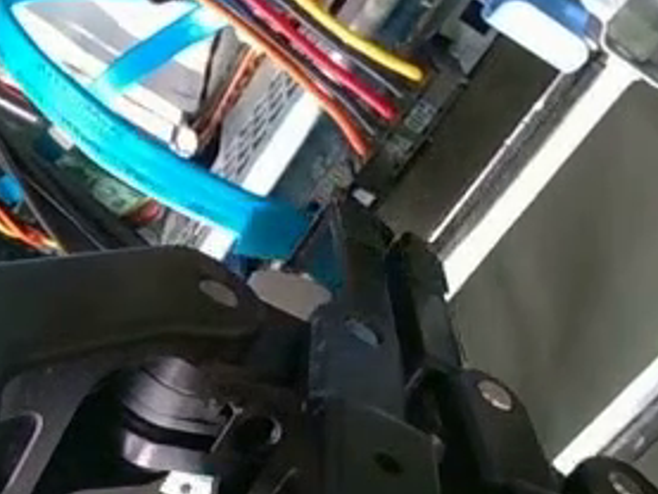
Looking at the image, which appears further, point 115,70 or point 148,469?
point 115,70

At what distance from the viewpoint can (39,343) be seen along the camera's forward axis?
8.8 cm

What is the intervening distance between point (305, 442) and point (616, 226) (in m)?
0.17

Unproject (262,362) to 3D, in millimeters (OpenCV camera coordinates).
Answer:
(-8, 14, 112)

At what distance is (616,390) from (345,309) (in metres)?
0.08

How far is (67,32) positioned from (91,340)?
0.24m

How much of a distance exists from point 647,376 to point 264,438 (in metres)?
0.10

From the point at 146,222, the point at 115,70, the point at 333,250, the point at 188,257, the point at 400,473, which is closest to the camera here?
the point at 400,473

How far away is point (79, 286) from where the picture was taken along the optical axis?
99 mm

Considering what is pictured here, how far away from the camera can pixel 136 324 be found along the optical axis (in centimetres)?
9.9

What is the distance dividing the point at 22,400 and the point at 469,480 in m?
0.05

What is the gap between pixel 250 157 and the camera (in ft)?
0.61

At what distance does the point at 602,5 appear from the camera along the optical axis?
0.15 metres

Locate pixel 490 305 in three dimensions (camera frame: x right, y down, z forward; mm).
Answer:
(49, 18, 290)

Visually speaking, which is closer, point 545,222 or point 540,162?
point 540,162

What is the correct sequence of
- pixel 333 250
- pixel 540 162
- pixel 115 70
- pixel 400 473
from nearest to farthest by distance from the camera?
pixel 400 473 → pixel 333 250 → pixel 540 162 → pixel 115 70

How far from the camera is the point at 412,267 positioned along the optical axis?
5.92 inches

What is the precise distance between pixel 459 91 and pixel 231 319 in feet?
0.23

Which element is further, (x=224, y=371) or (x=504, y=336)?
(x=504, y=336)

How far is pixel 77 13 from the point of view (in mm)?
305

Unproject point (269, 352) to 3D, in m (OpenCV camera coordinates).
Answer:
(-0.007, 0.013, 0.114)

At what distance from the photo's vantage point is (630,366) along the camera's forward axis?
18.1 cm

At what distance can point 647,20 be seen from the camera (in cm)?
15.6
